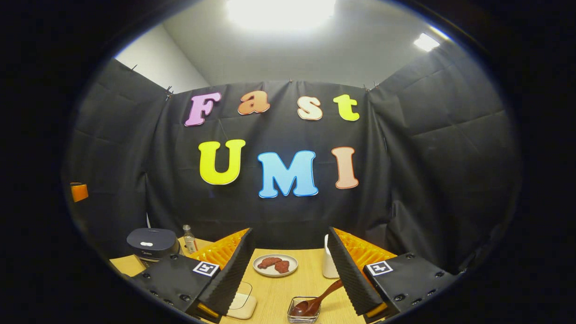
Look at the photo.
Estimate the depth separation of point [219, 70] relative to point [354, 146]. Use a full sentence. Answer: The depth offset of point [219, 70] relative to point [354, 146] is 131.0 centimeters.
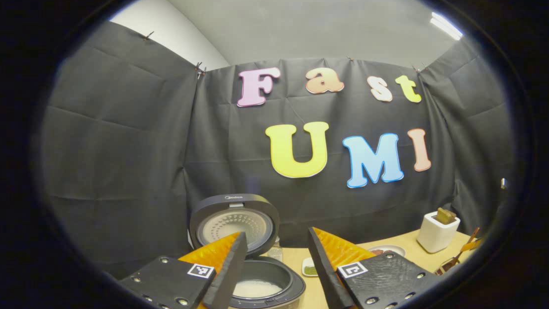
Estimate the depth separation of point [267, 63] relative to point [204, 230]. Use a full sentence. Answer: The depth offset of point [267, 63] relative to point [204, 230] is 73.0 centimeters.
